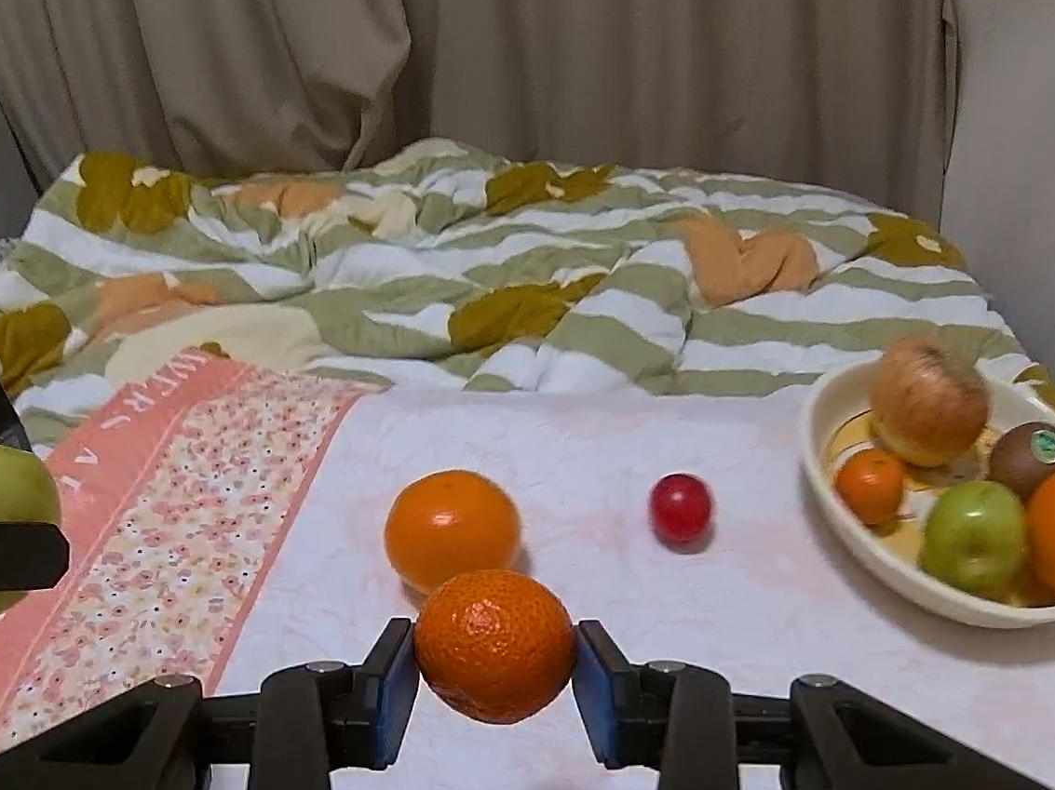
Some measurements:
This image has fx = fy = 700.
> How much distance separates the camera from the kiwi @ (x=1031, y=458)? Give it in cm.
Somewhere near 28.1 cm.
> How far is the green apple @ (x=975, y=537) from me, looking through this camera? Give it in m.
0.245 m from the camera.
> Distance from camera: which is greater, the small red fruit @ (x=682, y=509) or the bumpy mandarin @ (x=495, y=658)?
The small red fruit sits farther back.
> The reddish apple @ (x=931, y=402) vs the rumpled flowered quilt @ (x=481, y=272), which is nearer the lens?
The reddish apple, I think.
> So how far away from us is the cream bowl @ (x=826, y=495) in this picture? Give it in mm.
Approximately 287 mm.
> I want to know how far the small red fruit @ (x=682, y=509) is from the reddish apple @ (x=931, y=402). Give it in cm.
Roughly 14.4 cm.
